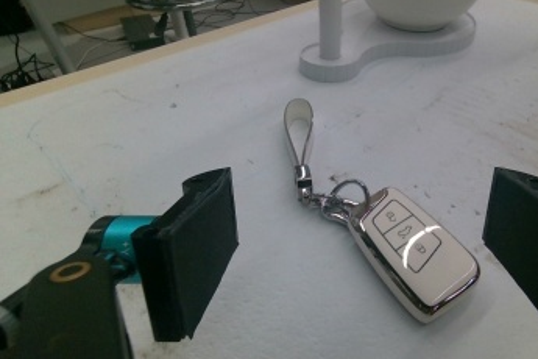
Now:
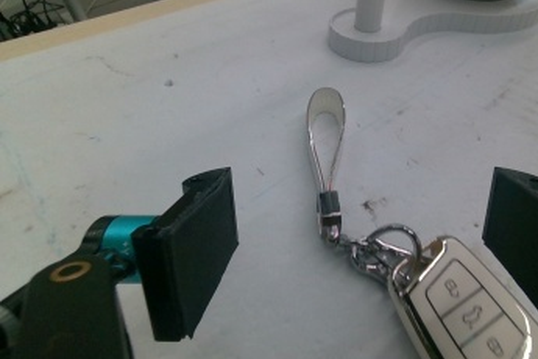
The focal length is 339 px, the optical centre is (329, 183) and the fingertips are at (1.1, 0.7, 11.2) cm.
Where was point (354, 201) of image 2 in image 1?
[323, 176]
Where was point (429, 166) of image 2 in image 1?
[380, 150]
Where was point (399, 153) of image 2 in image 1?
[357, 143]
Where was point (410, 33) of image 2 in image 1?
[364, 58]
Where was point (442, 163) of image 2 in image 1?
[390, 147]
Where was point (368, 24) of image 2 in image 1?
[330, 53]
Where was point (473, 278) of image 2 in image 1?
[406, 210]
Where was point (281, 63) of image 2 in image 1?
[262, 86]
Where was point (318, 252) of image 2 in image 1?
[297, 211]
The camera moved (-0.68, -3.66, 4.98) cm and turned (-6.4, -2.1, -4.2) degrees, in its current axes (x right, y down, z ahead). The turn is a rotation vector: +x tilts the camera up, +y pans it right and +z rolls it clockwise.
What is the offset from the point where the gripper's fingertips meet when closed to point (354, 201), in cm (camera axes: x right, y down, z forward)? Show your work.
In image 1: (323, 176)
Lens distortion: small
With the camera's turn undone = (323, 176) rotated by (6.4, 2.1, 4.2) degrees = (337, 138)
Shift in y = 138 - 201 = -63 px
Pixels from centre = 138 - 183 = -45 px
Depth = (focal length · move down - pixels from centre · move ahead) / shift = (339 · (-3.66) - (-45) · 4.98) / (-63) = (-1240.74 - (-224.1)) / (-63) = -1016.64 / (-63) = 16.1 cm
Right of the camera = (x - centre x) · depth / focal length = (354 - 329) · 16.1 / 339 = 1.2 cm
Down from the camera = (y - centre y) · depth / focal length = (201 - 183) · 16.1 / 339 = 0.9 cm
From the fingertips = (right, down, depth) - fingertips = (1.2, 0.9, 16.1) - (1.1, 0.7, 11.2) = (0.1, 0.2, 4.9) cm
Would the fingertips close on that exact spot? no
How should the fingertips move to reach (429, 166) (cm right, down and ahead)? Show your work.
In image 1: (380, 150)
Lens distortion: small
With the camera's turn undone = (380, 150) rotated by (6.4, 2.1, 4.2) degrees = (398, 115)
Shift in y = 115 - 166 = -51 px
Pixels from centre = 115 - 183 = -68 px
Depth = (focal length · move down - pixels from centre · move ahead) / shift = (339 · (-3.66) - (-68) · 4.98) / (-51) = (-1240.74 - (-338.64)) / (-51) = -902.1 / (-51) = 17.7 cm
Right of the camera = (x - centre x) · depth / focal length = (429 - 329) · 17.7 / 339 = 5.2 cm
Down from the camera = (y - centre y) · depth / focal length = (166 - 183) · 17.7 / 339 = -0.9 cm
From the fingertips = (right, down, depth) - fingertips = (5.2, -0.9, 17.7) - (1.1, 0.7, 11.2) = (4.1, -1.6, 6.5) cm
Would the fingertips close on that exact spot? no
